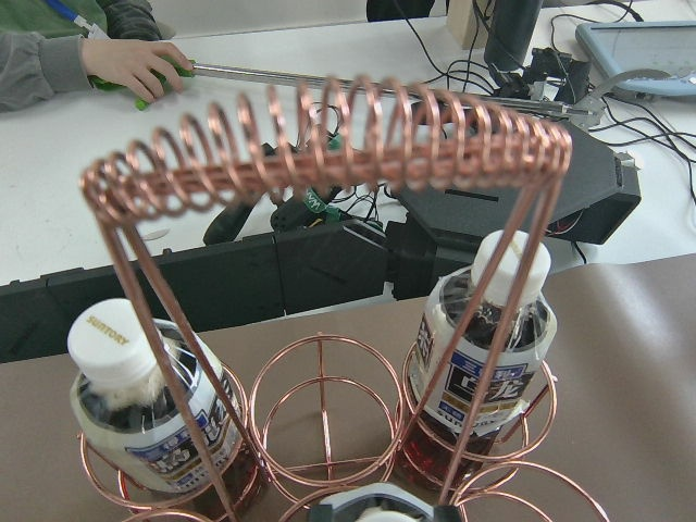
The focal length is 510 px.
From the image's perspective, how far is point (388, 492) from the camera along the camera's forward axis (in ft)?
0.60

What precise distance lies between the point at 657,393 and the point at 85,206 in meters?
0.66

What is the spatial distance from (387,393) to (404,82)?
0.59 m

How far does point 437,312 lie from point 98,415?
0.15 m

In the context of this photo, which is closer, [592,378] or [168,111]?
[592,378]

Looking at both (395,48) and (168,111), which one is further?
(395,48)

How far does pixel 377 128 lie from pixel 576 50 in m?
0.98

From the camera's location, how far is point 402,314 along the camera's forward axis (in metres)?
0.44

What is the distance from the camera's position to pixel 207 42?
902 millimetres

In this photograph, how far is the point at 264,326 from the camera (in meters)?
0.43

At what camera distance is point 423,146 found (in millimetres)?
100

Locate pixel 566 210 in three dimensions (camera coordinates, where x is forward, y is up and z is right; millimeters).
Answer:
(495, 52, 213)

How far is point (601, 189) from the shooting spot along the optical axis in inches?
20.12

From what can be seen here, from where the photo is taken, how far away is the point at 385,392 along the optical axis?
1.323 ft

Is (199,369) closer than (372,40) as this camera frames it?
Yes

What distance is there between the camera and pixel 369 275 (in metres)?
0.50

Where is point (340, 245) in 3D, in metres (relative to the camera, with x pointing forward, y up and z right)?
(0.452, 0.017, -0.007)

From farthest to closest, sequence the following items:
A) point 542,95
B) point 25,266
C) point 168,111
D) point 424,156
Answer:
point 168,111, point 542,95, point 25,266, point 424,156

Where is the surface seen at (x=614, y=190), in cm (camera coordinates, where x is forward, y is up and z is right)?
(51.3, 7.4, 27.1)

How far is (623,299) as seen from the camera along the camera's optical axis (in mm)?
459

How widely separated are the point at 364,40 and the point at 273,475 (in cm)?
79.9

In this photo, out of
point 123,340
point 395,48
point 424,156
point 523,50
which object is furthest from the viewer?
point 395,48

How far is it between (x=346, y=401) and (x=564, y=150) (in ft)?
1.07
